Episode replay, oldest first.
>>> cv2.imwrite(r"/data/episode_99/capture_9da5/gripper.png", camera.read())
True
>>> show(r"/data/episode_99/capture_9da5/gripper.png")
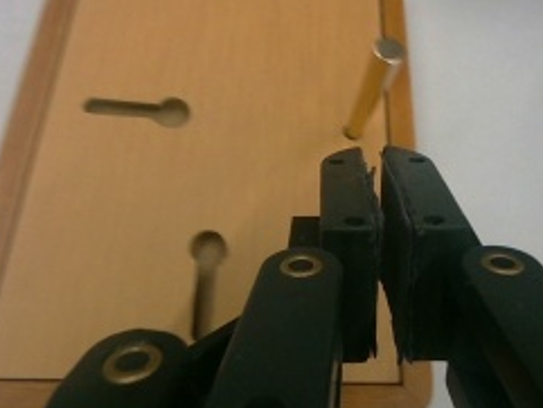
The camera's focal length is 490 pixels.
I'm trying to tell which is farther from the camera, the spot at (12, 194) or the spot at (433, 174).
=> The spot at (12, 194).
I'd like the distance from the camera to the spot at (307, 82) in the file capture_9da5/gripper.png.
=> ~16.6 cm.
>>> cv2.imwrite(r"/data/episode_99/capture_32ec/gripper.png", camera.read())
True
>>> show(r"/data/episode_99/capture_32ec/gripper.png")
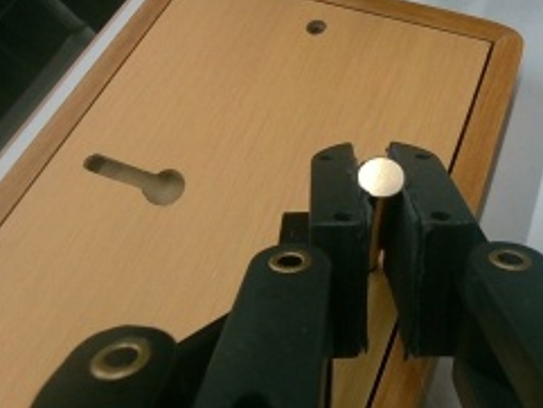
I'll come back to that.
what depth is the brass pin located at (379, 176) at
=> ~9.1 cm.
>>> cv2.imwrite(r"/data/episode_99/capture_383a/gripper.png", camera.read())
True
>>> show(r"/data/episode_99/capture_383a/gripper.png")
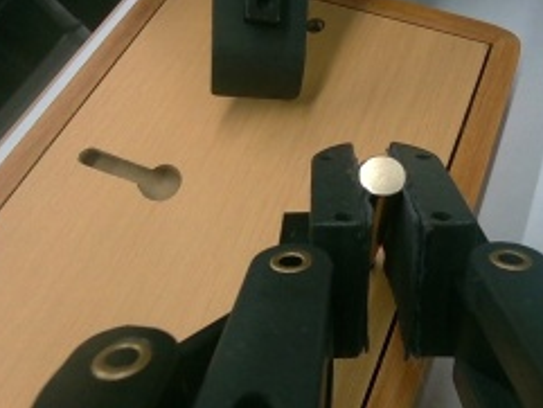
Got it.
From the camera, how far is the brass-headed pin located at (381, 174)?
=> ~9.3 cm.
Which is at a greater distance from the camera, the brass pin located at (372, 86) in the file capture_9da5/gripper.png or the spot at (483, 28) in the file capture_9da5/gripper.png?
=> The spot at (483, 28) in the file capture_9da5/gripper.png.
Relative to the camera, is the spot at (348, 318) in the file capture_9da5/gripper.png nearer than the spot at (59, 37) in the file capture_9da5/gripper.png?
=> Yes.
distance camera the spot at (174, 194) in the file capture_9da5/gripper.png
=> ~15.0 cm.
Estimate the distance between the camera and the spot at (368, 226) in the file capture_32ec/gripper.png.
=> ~8.5 cm.
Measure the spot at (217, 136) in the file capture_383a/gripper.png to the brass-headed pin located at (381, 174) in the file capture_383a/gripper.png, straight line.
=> ~5.8 cm.
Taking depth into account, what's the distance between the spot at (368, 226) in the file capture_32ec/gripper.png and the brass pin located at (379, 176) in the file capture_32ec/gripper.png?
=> ~1.1 cm.
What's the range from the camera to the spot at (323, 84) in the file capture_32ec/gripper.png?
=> ~13.7 cm.
